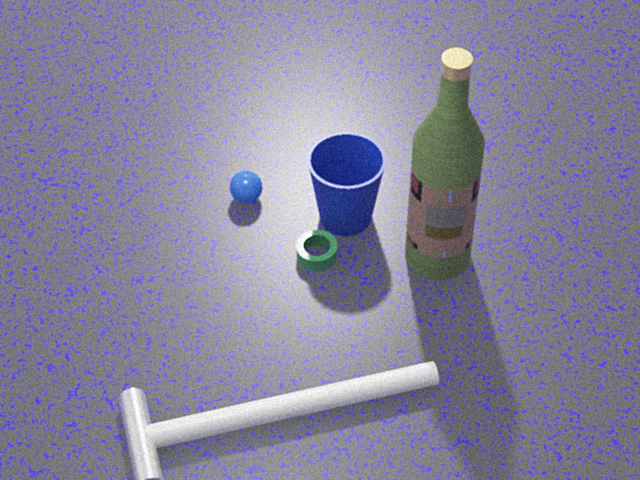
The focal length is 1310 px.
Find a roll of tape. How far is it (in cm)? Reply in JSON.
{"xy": [316, 241], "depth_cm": 152.7}
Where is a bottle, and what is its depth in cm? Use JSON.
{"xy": [445, 177], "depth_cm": 136.9}
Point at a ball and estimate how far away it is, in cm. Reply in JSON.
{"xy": [246, 187], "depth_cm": 154.6}
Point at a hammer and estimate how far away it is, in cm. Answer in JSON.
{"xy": [254, 412], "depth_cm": 135.3}
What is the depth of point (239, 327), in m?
1.455
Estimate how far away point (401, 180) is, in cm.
160.0
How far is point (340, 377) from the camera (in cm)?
141.1
